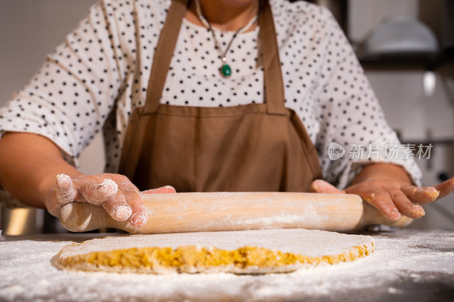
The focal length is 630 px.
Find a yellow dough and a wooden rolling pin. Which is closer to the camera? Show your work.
Yellow dough: at (215, 251), depth ≈ 63.7 cm
Wooden rolling pin: at (236, 212), depth ≈ 80.5 cm
Depths: 63.7 < 80.5
Closer to the camera: yellow dough
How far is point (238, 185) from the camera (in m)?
1.014
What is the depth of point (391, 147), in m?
1.040
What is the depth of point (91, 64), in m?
1.011
